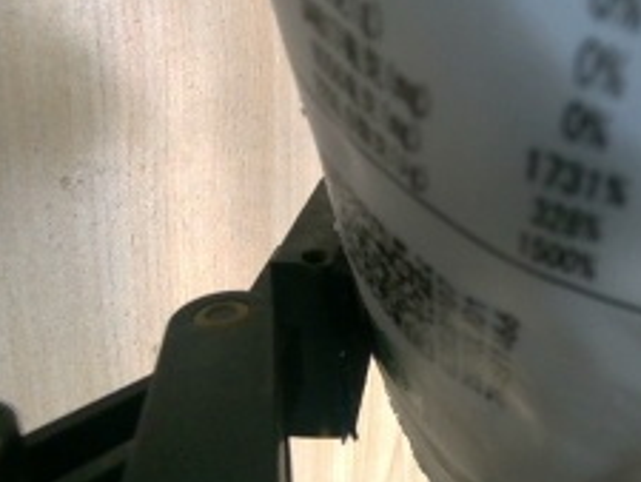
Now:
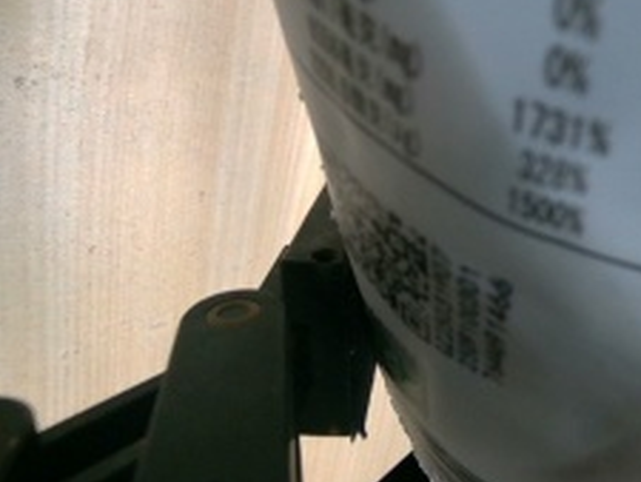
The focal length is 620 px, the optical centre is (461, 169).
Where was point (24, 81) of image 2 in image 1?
[70, 180]
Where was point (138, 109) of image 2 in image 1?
[186, 195]
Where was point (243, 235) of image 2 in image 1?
hidden
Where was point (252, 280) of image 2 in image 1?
hidden
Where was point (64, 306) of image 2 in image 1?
hidden
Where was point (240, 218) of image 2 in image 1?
hidden
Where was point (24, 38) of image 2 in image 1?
[66, 137]
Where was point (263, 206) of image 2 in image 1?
hidden
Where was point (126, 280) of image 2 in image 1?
hidden
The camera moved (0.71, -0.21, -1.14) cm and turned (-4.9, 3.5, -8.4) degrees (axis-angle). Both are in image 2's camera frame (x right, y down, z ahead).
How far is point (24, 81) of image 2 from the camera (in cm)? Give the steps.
In image 1: (70, 180)
Lens distortion: small
With the camera's turn undone = (70, 180) rotated by (4.9, -3.5, 8.4) degrees = (19, 63)
Disparity in y = 63 - 81 = -18 px
Pixels from centre = 63 - 169 = -106 px
Depth = (focal length * move down - pixels from centre * move ahead) / disparity = (620 * (-0.21) - (-106) * (-1.14)) / (-18) = (-130.2 - 120.84) / (-18) = -251.04 / (-18) = 13.9 cm
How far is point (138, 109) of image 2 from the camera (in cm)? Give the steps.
In image 1: (186, 195)
Lens distortion: small
With the camera's turn undone = (186, 195) rotated by (4.9, -3.5, 8.4) degrees = (142, 97)
Disparity in y = 97 - 109 = -12 px
Pixels from centre = 97 - 169 = -72 px
Depth = (focal length * move down - pixels from centre * move ahead) / disparity = (620 * (-0.21) - (-72) * (-1.14)) / (-12) = (-130.2 - 82.08) / (-12) = -212.28 / (-12) = 17.7 cm
